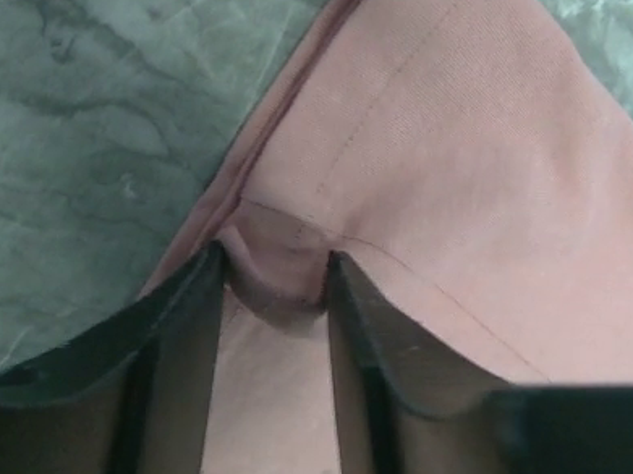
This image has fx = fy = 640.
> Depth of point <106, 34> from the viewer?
12.2 cm
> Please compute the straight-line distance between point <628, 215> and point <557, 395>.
20.7 cm
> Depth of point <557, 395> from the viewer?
3.5 cm
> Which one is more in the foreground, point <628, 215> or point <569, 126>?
point <569, 126>
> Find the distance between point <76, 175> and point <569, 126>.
13.7 cm
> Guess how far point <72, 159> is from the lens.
12.9 cm
